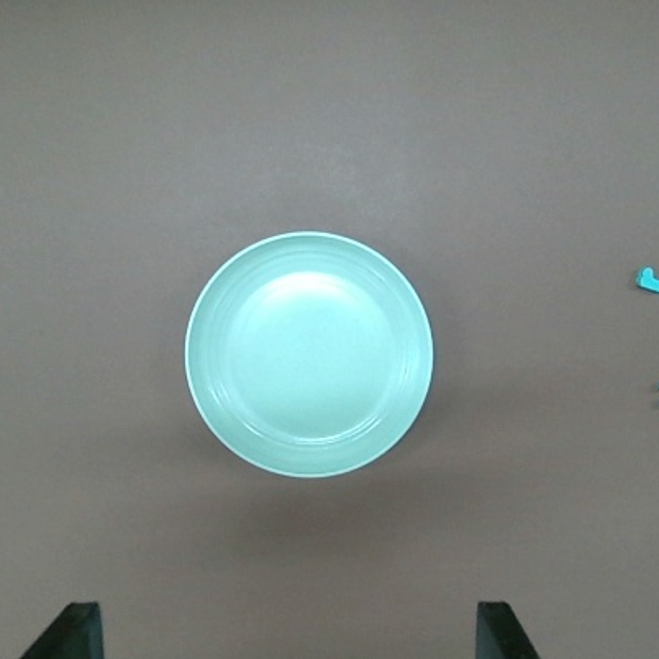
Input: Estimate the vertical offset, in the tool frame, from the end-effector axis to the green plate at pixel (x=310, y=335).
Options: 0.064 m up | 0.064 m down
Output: 0.064 m up
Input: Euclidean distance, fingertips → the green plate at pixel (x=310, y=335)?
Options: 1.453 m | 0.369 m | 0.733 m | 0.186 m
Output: 0.369 m
